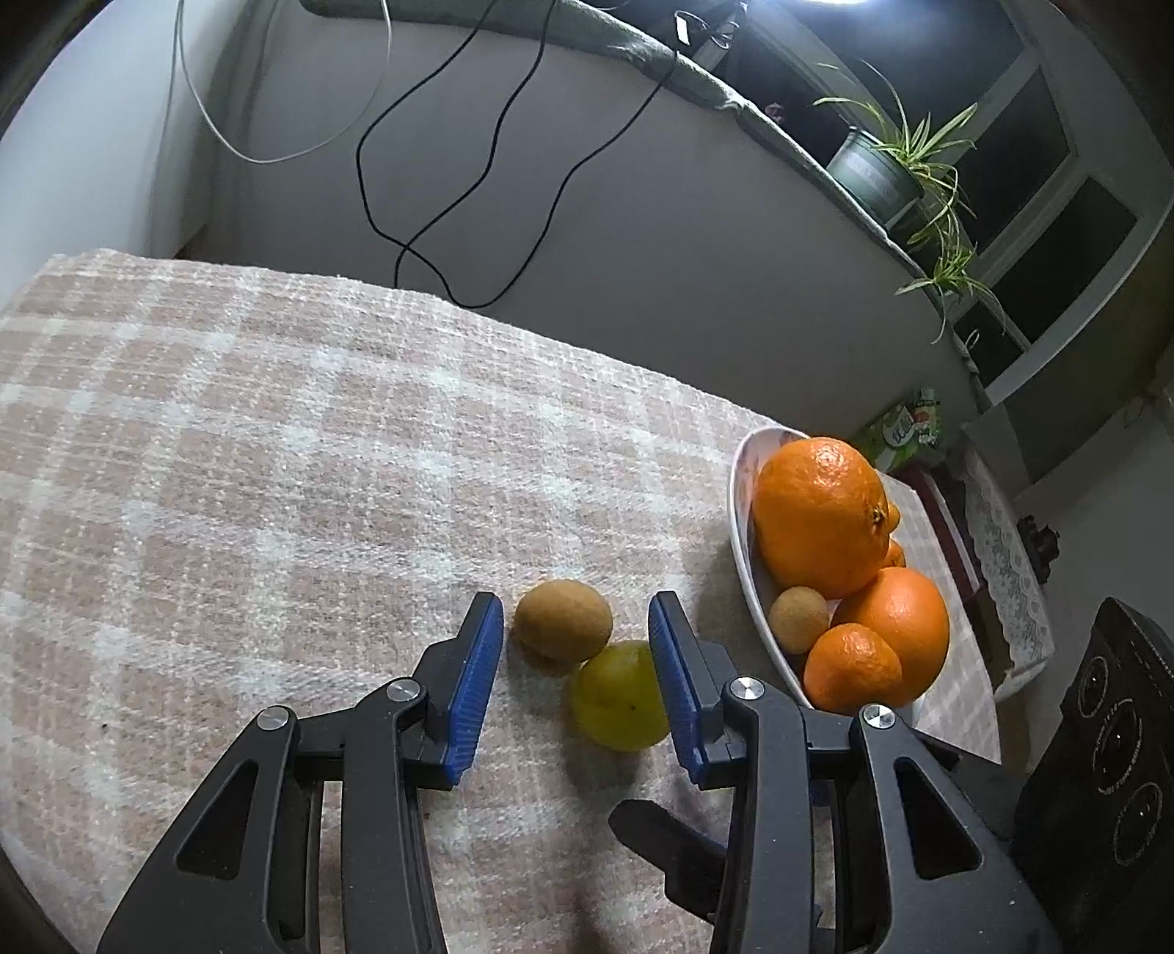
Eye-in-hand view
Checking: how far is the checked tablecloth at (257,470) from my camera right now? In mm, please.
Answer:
Close to 115 millimetres.
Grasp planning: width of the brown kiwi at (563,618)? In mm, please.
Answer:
About 28 millimetres across.
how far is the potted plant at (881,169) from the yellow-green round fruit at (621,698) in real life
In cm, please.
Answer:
approx 72.4 centimetres
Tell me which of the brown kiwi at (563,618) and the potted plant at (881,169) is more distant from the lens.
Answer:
The potted plant is farther.
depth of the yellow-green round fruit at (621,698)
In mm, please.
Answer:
114 millimetres from the camera.
